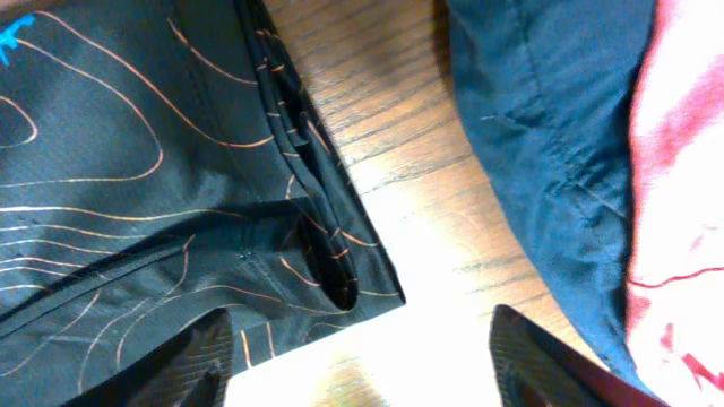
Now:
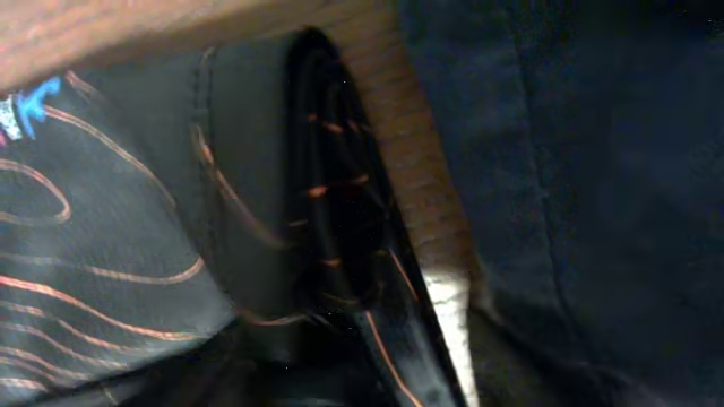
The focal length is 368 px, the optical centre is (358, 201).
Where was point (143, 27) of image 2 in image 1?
out of view
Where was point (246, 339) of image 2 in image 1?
on the gripper
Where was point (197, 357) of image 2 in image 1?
on the gripper
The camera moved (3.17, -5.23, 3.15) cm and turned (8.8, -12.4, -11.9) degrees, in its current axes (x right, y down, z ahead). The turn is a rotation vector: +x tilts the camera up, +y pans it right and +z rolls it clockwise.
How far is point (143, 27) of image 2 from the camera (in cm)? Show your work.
Same point in image 1: out of view, so can't triangulate
Depth ≈ 8.2 cm
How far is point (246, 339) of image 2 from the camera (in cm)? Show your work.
Same point in image 1: it moves with the camera, so can't triangulate
Depth ≈ 8.3 cm
